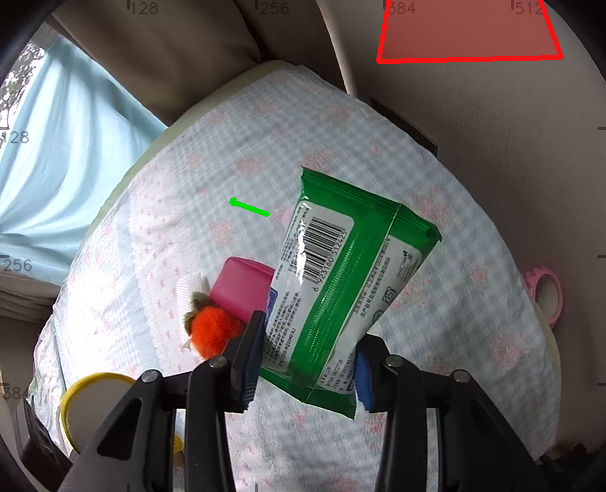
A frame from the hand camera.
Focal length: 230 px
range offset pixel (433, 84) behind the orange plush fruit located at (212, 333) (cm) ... 5.7
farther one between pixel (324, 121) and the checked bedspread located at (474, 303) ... pixel (324, 121)
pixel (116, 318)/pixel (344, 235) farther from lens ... pixel (116, 318)
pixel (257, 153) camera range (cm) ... 35.8
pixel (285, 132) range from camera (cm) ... 35.1
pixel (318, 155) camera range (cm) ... 31.8
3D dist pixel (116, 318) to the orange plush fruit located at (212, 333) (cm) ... 36.9
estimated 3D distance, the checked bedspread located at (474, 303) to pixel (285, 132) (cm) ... 37.3
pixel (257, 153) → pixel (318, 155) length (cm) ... 11.0
